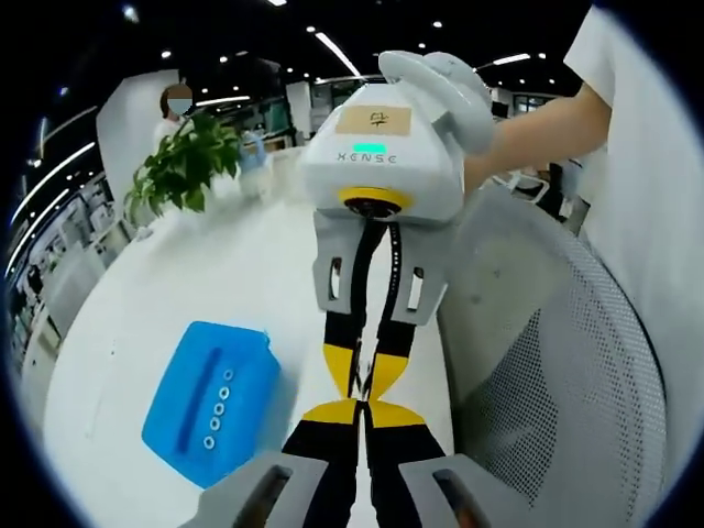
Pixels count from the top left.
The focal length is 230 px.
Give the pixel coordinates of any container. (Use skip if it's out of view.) (208, 400)
